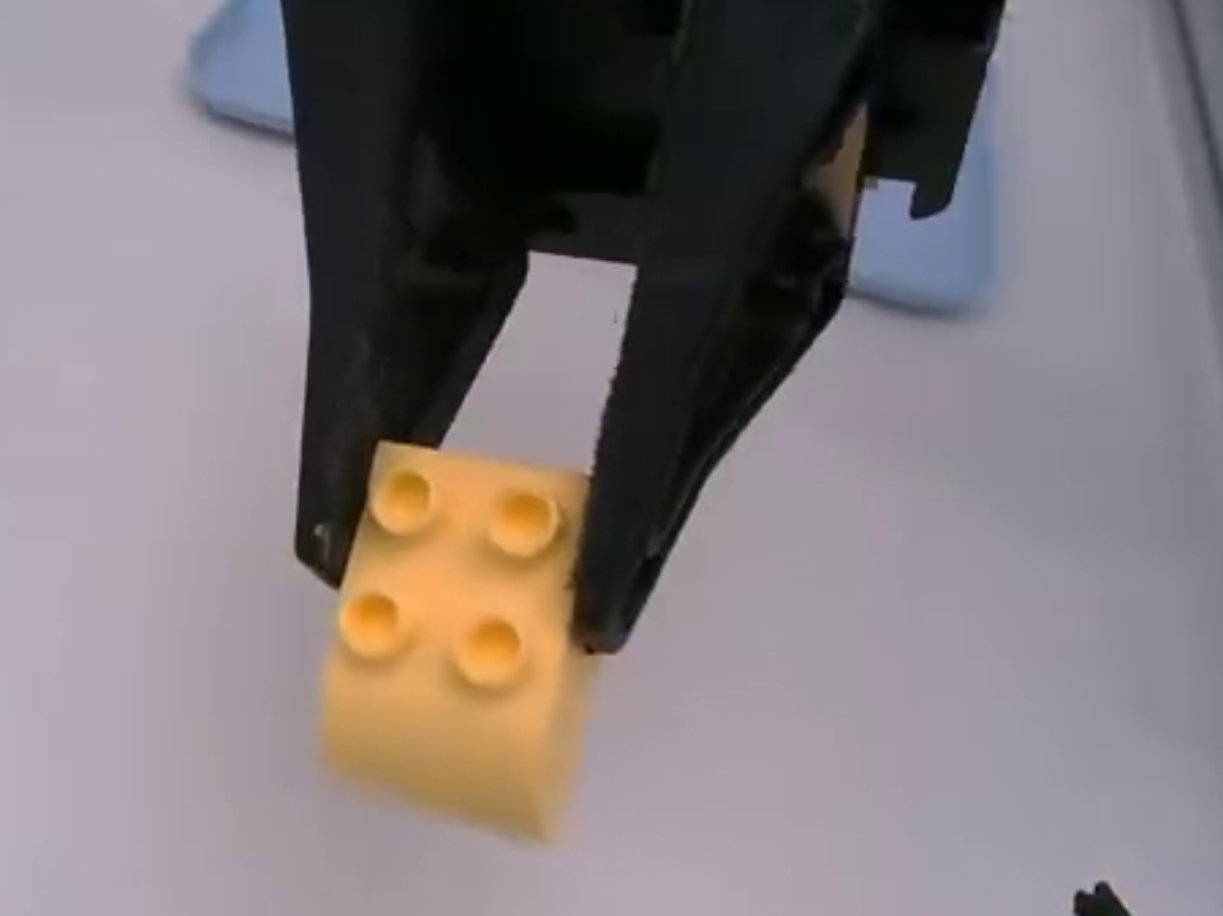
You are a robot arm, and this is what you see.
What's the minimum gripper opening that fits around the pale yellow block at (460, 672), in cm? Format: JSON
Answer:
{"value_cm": 3.3}
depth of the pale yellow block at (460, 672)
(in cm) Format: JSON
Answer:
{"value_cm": 13.2}
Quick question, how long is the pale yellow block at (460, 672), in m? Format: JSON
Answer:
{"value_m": 0.046}
